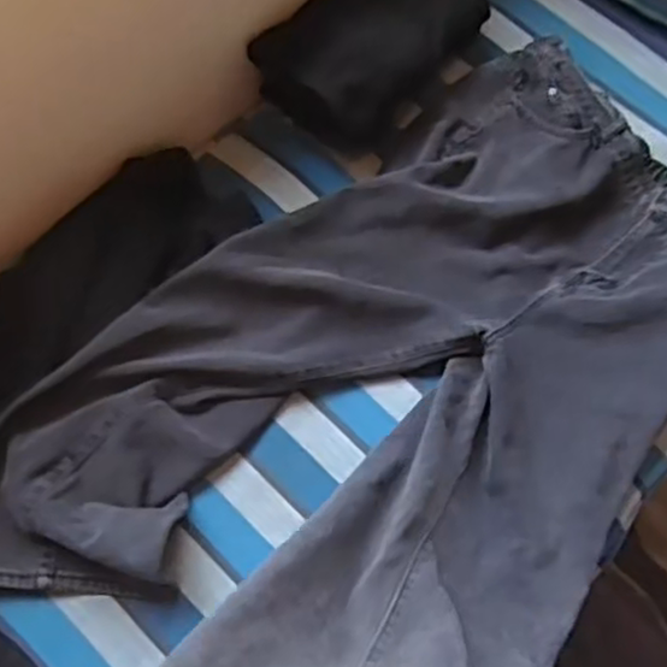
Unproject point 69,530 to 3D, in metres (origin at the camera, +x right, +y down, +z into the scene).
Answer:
(-0.248, 0.187, 0.766)

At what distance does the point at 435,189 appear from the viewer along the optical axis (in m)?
0.92

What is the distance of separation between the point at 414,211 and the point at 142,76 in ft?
1.24

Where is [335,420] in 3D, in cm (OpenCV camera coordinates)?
(0.2, 9.6, 88.2)

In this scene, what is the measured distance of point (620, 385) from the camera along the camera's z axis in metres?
0.90

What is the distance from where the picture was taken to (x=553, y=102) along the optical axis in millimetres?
984

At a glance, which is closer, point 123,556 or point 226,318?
point 123,556

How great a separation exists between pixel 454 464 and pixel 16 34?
63.8 centimetres

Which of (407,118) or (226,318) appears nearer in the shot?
(226,318)

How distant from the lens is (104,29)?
95.3cm

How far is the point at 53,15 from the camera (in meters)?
0.91

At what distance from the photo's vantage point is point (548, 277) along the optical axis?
0.94 m

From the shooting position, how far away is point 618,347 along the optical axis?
0.91 metres

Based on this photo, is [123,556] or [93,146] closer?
[123,556]

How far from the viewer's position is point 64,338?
0.83 metres

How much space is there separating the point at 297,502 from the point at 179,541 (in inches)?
4.94

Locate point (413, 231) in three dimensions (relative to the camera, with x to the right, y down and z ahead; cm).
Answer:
(8.9, -11.0, 92.2)

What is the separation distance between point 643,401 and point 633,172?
0.28 metres

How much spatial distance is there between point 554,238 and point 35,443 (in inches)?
24.00

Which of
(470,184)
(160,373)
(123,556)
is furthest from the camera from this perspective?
(470,184)

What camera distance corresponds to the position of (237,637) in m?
0.52

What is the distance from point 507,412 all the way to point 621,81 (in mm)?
502

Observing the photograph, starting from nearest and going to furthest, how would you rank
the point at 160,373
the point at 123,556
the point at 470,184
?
1. the point at 123,556
2. the point at 160,373
3. the point at 470,184
